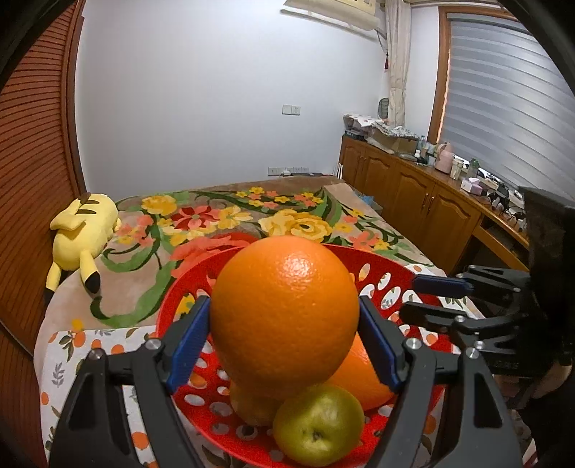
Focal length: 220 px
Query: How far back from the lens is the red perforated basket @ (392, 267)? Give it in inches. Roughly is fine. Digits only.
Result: 9
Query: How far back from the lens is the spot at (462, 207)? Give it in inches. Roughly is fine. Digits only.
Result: 41
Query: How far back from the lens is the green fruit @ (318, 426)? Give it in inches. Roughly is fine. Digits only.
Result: 3
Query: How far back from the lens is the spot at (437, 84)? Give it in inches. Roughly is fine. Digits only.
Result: 50
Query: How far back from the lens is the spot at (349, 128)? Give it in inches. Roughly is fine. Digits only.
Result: 80
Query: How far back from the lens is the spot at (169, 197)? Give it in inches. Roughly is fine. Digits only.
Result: 43
